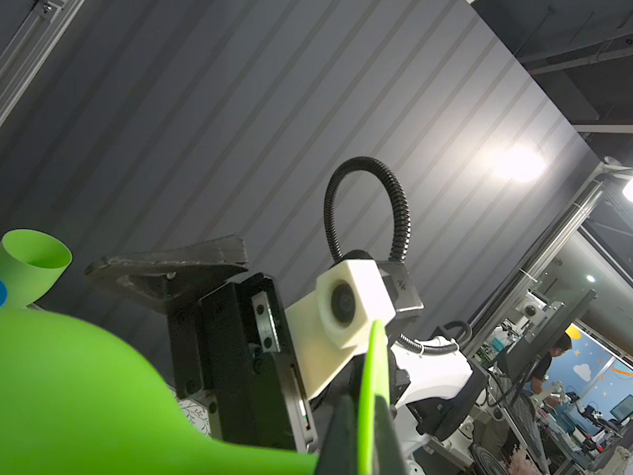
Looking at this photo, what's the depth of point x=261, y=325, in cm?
22.7 cm

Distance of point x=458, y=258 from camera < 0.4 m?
nope

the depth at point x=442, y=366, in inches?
17.4 in

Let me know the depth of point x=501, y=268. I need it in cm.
80.7 cm

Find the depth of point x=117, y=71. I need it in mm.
675 mm

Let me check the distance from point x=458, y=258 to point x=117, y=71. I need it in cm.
76.0 cm

